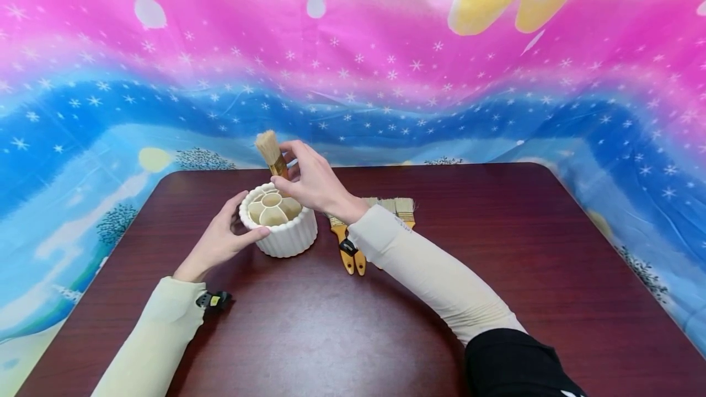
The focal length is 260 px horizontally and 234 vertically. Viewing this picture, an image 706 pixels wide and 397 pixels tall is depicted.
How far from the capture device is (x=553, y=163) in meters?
0.691

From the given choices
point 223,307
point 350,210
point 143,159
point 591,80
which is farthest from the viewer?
point 143,159

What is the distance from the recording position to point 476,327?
0.298m

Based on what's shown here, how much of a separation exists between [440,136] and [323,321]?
1.612 ft

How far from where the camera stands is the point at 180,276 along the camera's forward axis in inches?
14.50

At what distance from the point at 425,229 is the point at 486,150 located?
0.992 ft

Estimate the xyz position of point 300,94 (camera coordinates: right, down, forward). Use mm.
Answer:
(-89, -211, 473)

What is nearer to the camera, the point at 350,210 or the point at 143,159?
the point at 350,210

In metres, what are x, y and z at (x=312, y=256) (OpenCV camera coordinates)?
(-0.070, 0.126, 0.504)

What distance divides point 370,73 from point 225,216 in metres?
0.360

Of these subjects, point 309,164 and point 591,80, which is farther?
point 591,80

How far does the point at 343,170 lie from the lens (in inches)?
27.28

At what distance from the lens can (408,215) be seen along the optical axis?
563 mm

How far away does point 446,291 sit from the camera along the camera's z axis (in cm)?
31.7

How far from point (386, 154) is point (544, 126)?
356 mm

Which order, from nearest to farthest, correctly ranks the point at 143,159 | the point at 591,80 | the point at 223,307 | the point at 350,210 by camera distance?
1. the point at 350,210
2. the point at 223,307
3. the point at 591,80
4. the point at 143,159

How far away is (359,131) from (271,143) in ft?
0.799

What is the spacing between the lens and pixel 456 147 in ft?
2.137

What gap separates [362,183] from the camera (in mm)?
647

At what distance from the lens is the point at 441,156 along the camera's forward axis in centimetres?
67.3

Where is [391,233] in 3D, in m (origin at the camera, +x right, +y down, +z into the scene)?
(0.057, 0.051, 0.346)

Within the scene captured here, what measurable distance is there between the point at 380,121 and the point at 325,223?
26.3 centimetres
